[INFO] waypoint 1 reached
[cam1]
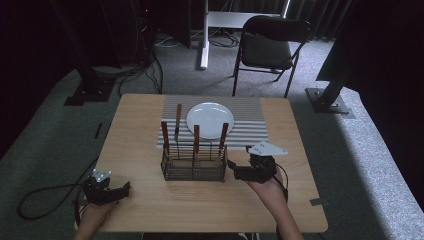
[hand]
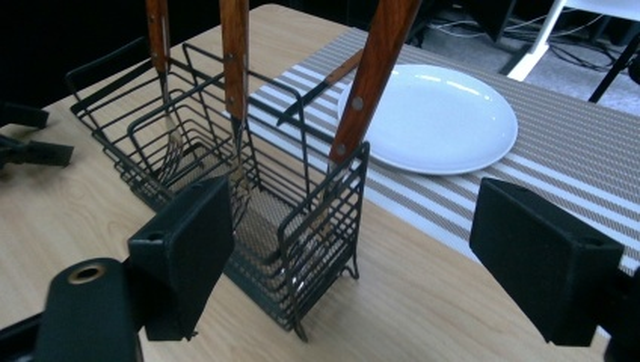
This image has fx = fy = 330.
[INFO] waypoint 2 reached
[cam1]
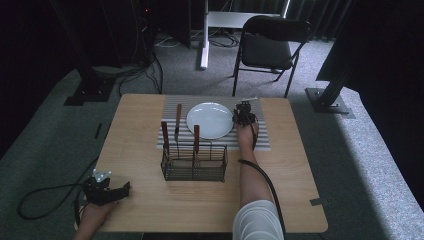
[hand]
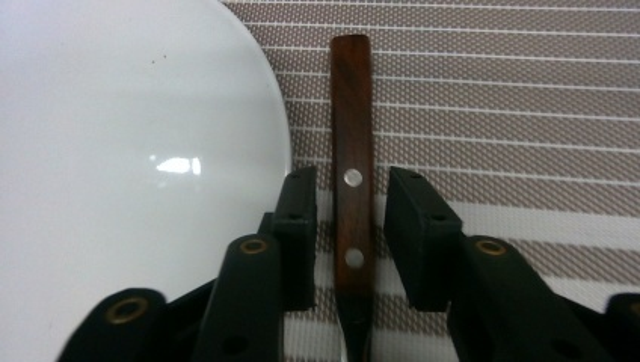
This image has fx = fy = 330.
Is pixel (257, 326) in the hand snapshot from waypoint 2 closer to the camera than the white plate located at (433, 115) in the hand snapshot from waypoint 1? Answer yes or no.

Yes

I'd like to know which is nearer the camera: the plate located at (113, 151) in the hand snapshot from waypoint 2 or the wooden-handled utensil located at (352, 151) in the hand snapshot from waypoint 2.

The wooden-handled utensil

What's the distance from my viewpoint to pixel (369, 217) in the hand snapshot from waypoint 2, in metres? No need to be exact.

0.09 meters

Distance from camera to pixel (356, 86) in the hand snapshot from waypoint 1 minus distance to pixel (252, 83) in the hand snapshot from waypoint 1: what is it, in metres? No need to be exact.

-0.31 meters

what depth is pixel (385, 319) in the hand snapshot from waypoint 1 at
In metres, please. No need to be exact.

0.25 meters

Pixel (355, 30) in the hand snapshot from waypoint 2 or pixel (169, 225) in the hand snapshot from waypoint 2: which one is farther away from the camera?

Pixel (355, 30) in the hand snapshot from waypoint 2

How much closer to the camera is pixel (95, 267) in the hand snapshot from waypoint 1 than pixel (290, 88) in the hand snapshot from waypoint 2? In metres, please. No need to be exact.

0.08 meters

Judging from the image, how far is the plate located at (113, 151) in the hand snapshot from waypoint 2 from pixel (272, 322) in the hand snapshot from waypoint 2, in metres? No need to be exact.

0.11 meters

